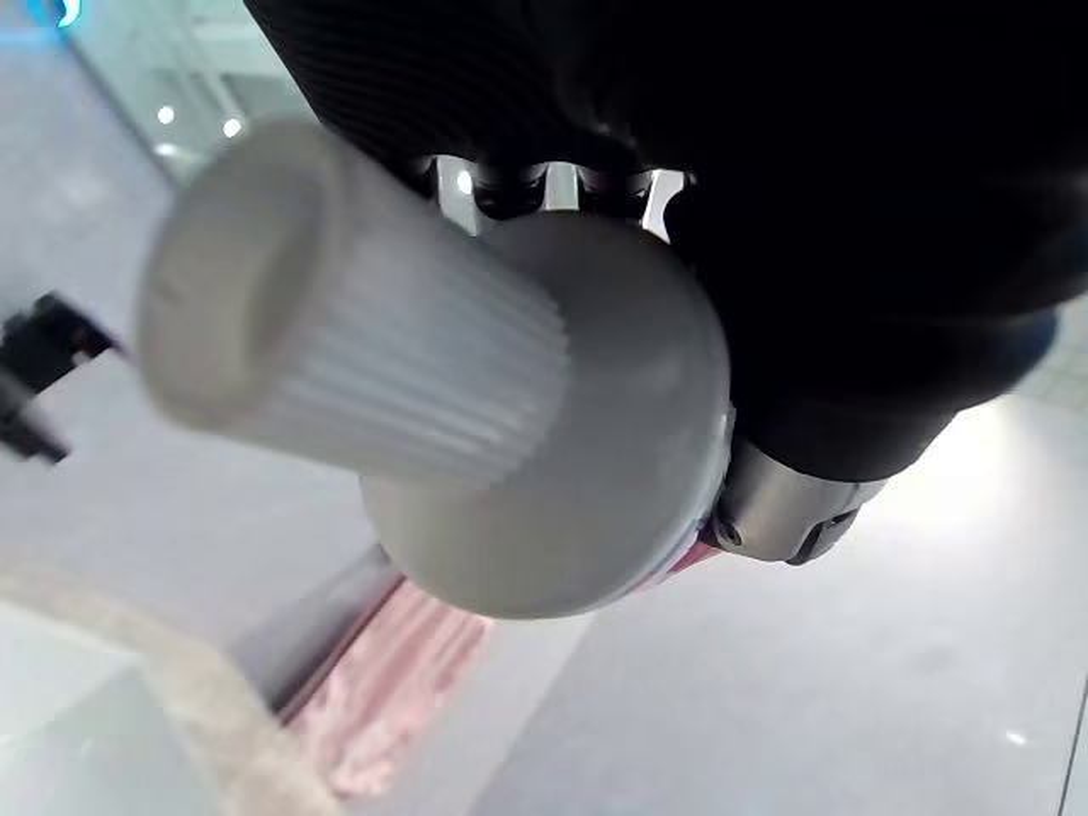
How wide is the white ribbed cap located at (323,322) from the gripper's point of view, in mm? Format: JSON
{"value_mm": 32}
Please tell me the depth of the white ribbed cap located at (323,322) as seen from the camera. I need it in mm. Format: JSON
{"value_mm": 48}
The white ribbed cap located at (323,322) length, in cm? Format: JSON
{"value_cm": 4.9}
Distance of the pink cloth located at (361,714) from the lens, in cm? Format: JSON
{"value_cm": 72.2}
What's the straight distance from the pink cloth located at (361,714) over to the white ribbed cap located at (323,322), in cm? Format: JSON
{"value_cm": 83.4}
